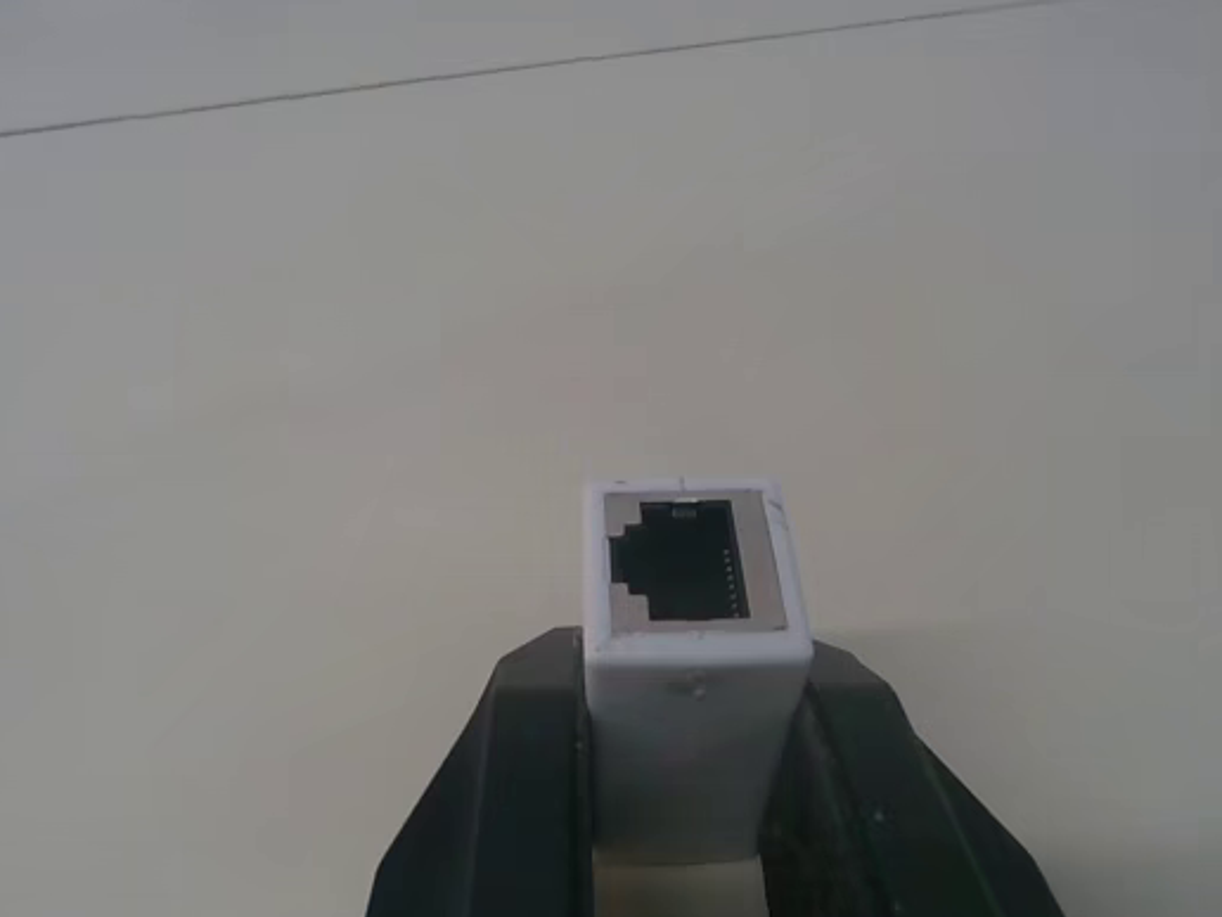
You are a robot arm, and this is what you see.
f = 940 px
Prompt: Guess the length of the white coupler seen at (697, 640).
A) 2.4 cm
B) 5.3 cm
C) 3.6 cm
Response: C

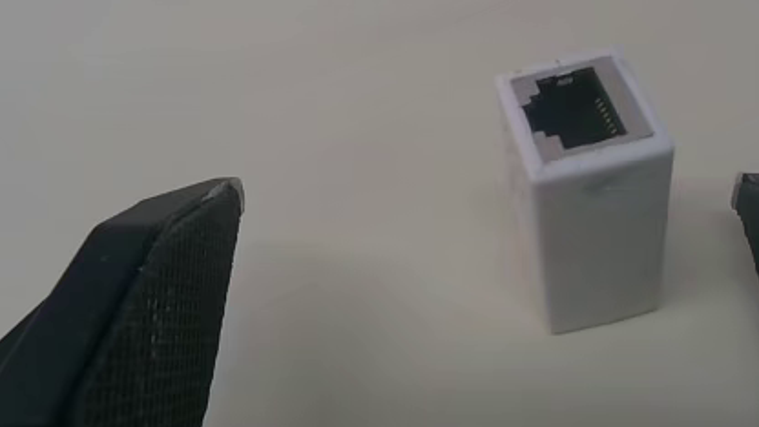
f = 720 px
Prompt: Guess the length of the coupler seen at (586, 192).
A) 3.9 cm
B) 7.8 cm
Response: A

